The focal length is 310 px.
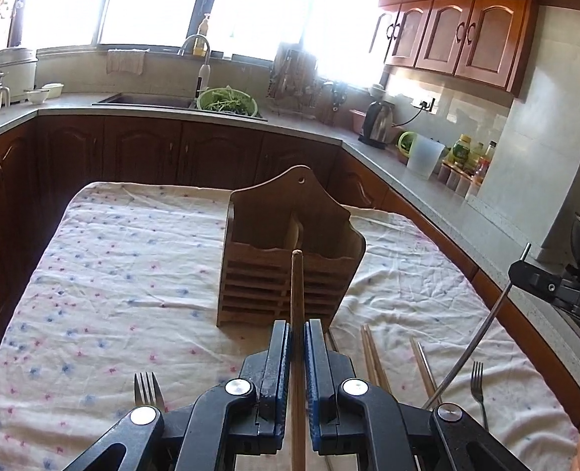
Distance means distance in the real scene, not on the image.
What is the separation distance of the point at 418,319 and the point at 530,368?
0.797ft

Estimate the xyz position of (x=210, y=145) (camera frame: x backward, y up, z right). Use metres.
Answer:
(-1.241, 0.384, -0.337)

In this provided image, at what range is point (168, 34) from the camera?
149.7 cm

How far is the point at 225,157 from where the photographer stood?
128.8 centimetres

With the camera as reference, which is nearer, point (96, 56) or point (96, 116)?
point (96, 116)

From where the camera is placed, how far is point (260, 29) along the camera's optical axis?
160.2 centimetres

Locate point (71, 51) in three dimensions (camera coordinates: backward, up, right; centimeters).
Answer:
(-123.4, 111.1, -129.1)

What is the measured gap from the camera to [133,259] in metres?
0.40

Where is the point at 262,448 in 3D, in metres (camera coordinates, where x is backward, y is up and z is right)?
(-0.058, -0.049, -0.007)

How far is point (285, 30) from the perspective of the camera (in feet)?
5.38

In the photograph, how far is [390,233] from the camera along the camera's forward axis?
0.68 meters

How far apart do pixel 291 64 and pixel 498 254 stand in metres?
1.35

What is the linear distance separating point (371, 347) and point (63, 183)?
141.8 centimetres

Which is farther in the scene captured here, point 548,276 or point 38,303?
point 38,303

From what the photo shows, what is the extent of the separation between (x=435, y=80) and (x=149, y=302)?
172.3cm

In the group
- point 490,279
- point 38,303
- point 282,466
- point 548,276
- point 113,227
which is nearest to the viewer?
point 548,276

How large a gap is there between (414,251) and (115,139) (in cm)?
119.4

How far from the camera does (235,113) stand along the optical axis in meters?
1.38

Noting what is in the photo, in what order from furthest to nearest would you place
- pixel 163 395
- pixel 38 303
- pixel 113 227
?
pixel 113 227 → pixel 38 303 → pixel 163 395

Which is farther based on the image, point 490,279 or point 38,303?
point 490,279

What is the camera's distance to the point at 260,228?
349 millimetres

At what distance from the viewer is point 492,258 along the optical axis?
0.62m

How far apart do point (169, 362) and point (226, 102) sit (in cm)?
137.9
